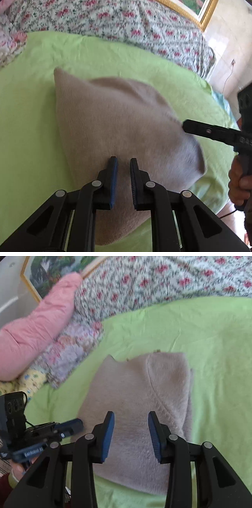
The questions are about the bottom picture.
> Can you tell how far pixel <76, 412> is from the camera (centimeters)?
Approx. 34.9 cm.
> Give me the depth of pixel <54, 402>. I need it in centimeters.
Approx. 46.1 cm.
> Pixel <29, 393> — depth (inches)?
Approx. 19.2 in.
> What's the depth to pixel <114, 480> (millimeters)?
Approx. 136 mm.
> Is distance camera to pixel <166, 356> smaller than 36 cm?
Yes.
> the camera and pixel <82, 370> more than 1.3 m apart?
No.
